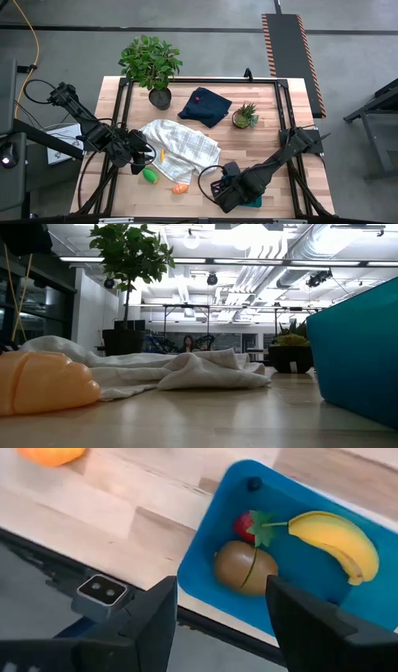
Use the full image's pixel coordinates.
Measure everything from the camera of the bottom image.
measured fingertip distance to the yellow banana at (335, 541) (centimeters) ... 16.7
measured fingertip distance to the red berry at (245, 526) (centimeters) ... 14.6
